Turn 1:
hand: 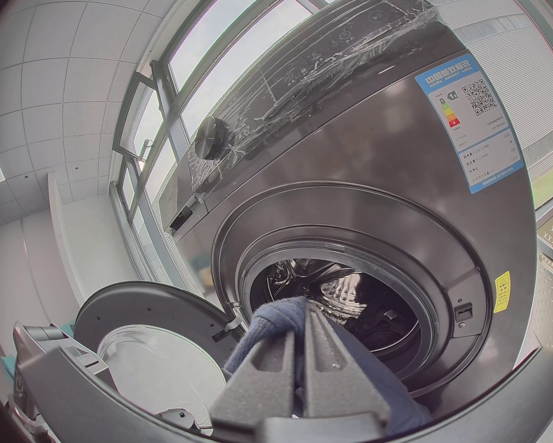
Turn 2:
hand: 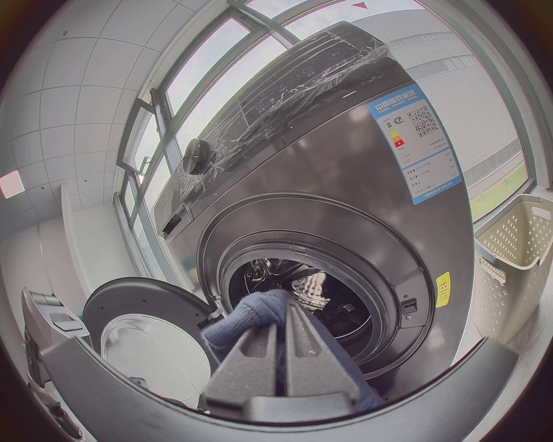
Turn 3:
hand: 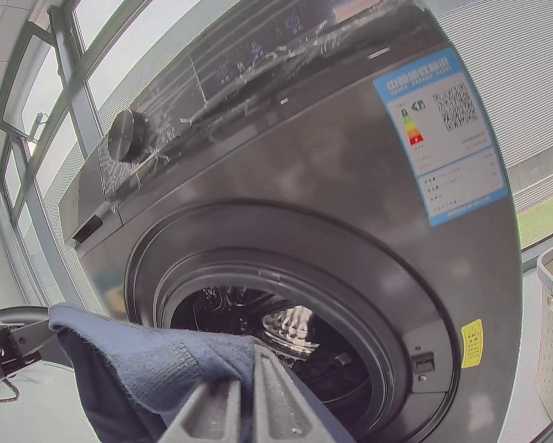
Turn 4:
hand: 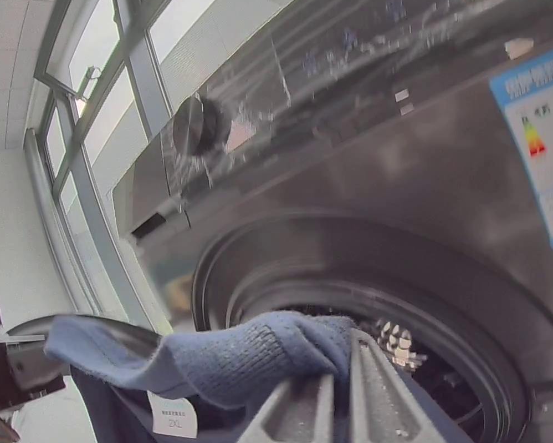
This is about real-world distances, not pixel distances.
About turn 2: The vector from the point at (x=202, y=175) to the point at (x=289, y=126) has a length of 16 centimetres.
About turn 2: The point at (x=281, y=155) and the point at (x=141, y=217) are 298 centimetres apart.
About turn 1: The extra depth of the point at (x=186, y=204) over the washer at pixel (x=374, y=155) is 17 centimetres.
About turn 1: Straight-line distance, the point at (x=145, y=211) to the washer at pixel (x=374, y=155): 300 centimetres.
